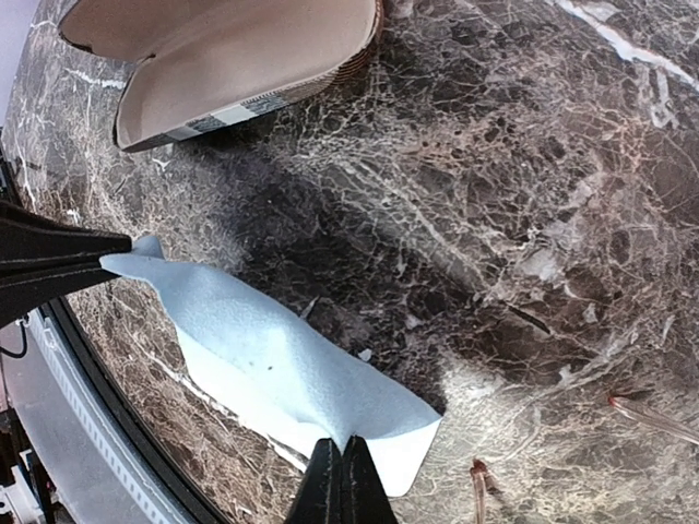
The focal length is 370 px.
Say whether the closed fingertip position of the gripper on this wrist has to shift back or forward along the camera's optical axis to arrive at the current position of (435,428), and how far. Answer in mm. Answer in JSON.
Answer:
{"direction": "forward", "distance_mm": 42}

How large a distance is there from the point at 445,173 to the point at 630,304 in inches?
3.16

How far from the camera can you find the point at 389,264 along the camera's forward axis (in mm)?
139

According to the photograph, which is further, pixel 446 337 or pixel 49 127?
pixel 49 127

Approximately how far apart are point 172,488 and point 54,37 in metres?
0.481

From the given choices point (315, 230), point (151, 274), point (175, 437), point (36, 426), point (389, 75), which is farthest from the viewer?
point (36, 426)

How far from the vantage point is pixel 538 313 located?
115mm

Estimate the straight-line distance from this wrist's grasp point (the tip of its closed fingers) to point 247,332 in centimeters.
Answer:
4.3

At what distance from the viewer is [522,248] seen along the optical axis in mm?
116

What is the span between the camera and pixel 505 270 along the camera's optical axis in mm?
119

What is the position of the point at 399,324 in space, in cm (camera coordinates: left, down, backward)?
(-2.3, 2.3, -14.0)

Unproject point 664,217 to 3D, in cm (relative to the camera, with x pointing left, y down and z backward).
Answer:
(-10.7, -1.5, -9.1)

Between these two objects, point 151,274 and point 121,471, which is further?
point 121,471

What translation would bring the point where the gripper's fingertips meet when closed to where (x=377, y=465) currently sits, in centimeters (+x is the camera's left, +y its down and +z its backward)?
(-1.6, 3.8, -5.6)

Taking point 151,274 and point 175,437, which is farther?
point 175,437

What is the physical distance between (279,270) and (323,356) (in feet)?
0.221

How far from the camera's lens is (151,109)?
0.575 ft

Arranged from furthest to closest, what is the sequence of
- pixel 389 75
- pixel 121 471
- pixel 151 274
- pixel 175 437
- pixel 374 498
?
pixel 121 471
pixel 175 437
pixel 389 75
pixel 151 274
pixel 374 498

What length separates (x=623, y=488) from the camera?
3.95 inches

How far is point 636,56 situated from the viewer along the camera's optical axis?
8.7cm

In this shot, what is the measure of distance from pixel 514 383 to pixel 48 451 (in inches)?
26.42

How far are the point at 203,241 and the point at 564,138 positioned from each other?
16.8 cm

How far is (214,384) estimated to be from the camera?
180mm

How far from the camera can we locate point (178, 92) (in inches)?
6.75

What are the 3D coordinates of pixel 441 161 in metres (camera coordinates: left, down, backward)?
(-0.036, -0.036, -0.125)

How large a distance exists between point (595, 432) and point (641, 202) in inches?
3.30

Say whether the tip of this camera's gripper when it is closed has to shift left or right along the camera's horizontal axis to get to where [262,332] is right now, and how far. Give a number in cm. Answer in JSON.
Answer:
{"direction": "left", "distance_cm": 2.2}
